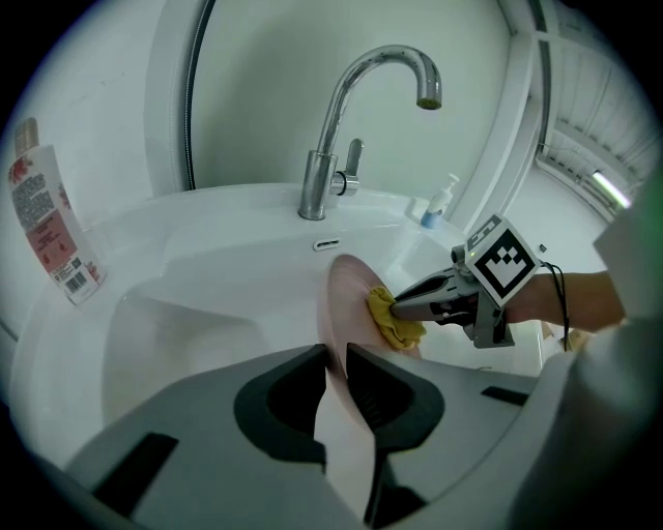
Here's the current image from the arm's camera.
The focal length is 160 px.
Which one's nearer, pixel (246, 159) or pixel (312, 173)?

Looks like pixel (312, 173).

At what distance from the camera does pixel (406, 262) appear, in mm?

411 mm.

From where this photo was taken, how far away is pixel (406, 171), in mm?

Its depth is about 557 mm.

